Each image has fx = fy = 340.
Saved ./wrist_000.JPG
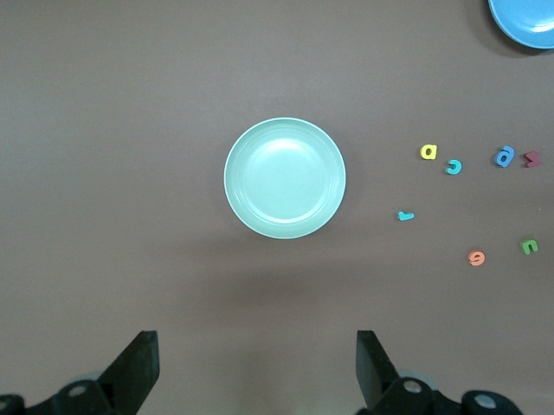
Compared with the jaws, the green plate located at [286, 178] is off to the right.
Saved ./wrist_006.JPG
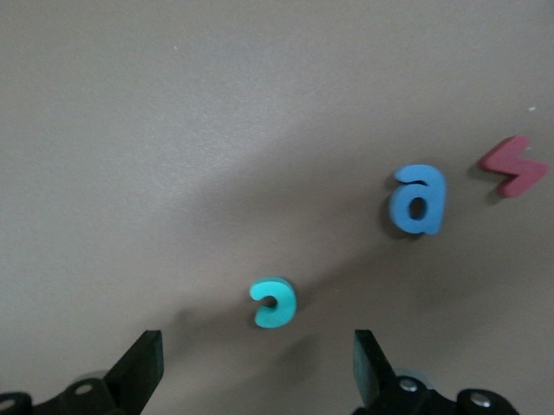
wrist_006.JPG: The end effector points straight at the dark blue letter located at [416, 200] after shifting three inches right and three inches up.
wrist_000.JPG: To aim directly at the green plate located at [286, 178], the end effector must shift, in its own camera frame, up.
